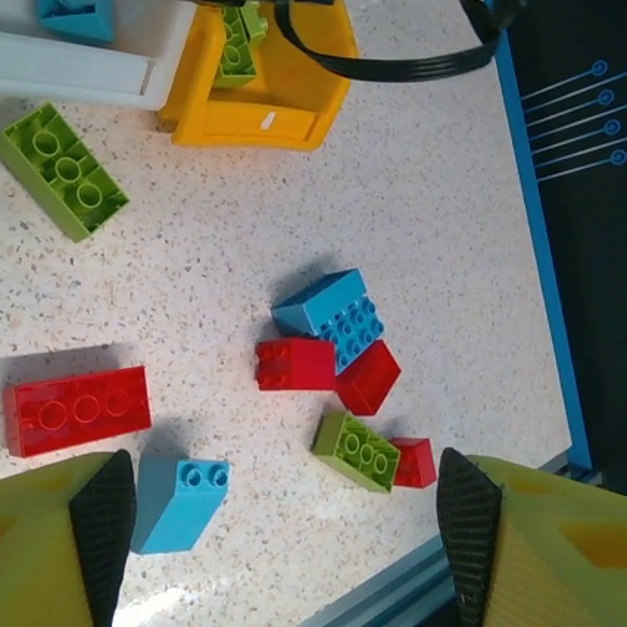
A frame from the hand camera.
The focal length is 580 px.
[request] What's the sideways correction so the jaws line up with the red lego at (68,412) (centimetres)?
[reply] Looks like 10.2 cm left.
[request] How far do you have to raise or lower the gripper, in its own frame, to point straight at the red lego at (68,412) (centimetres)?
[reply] The up/down offset of the red lego at (68,412) from the tool axis, in the gripper's frame, is 10.5 cm down.
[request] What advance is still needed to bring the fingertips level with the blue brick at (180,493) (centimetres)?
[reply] 13.0 cm or so.
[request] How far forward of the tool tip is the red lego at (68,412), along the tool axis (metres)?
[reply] The red lego at (68,412) is 0.137 m ahead.
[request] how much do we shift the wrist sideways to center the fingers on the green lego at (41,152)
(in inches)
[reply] 4.9 in left to line up with the green lego at (41,152).
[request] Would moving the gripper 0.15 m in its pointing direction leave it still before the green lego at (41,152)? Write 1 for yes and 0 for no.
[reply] 1
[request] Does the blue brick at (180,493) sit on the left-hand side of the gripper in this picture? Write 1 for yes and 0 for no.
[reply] 1
